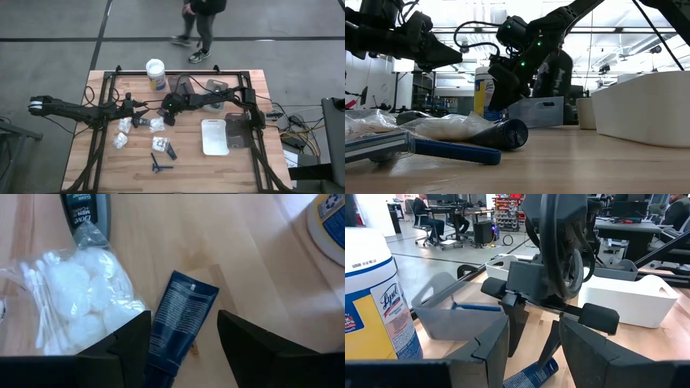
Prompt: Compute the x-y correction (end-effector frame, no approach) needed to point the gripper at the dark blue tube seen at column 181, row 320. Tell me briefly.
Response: About 0.1 inches left and 0.6 inches down.

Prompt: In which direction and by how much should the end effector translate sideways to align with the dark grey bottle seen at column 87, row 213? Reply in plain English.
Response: For the dark grey bottle seen at column 87, row 213: 3.3 inches left.

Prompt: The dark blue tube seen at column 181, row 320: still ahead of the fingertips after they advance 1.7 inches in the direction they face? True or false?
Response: False.

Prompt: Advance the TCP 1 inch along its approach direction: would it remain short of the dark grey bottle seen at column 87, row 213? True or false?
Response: True.

